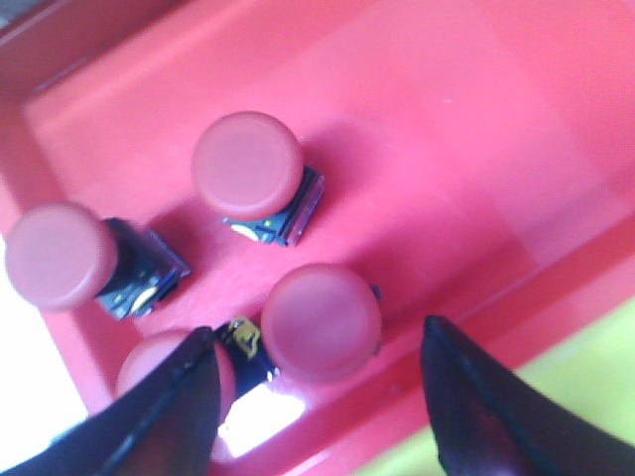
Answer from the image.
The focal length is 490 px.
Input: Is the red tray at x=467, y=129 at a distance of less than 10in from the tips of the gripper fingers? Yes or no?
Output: Yes
